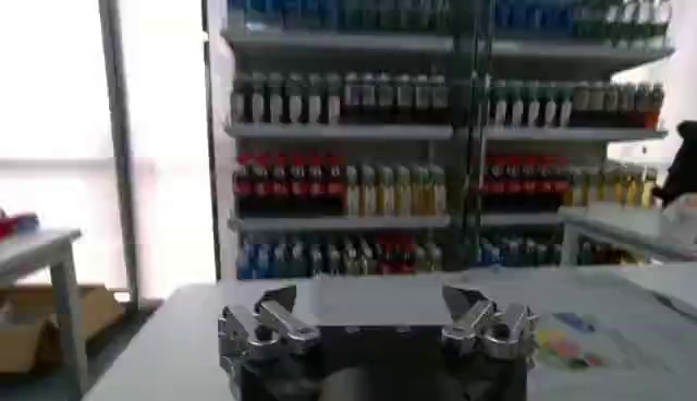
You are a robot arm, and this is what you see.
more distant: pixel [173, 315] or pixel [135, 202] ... Pixel [135, 202]
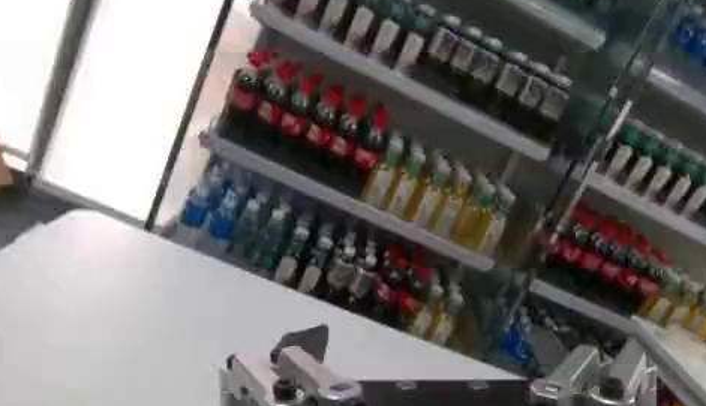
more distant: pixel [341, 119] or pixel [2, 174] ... Pixel [2, 174]
